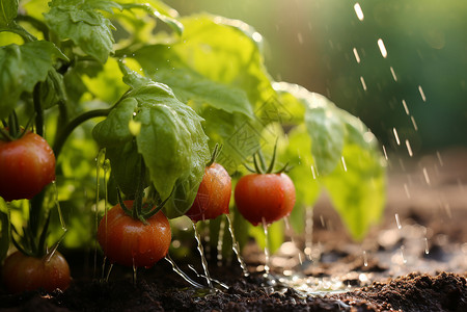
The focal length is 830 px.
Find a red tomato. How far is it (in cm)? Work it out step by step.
Position in the image: (134, 237)
Opposite edges: (98, 231), (169, 243)
Size in the image = sqrt((169 - 98)^2 + (243 - 231)^2) = 72 px
Real size ≈ 5.3 cm
Distance from the camera = focal length * real size / size in the image = 830 * 5.3 / 72 = 61.1 cm
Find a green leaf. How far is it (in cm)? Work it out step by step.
Position in the image: (341, 160)
Opposite edges: (296, 85), (374, 223)
Size in the image = sqrt((374 - 296)^2 + (223 - 85)^2) = 159 px
Real size ≈ 16.1 cm
Distance from the camera = focal length * real size / size in the image = 830 * 16.1 / 159 = 84.0 cm
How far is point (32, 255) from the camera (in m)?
0.679
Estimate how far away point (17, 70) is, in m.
0.568
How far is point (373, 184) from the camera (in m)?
0.863
